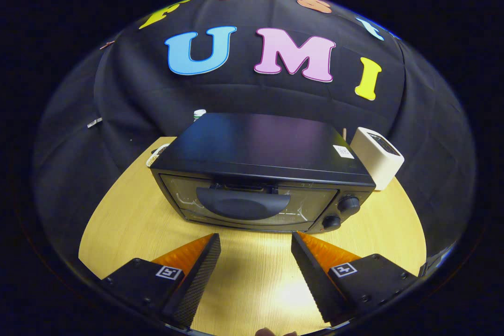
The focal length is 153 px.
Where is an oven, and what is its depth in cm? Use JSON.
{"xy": [264, 172], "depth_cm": 17.1}
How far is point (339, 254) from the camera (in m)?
0.09
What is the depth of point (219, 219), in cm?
25.8
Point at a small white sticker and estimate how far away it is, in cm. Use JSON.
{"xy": [342, 152], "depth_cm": 21.9}
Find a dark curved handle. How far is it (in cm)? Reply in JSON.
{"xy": [243, 204], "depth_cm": 17.3}
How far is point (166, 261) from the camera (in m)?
0.08
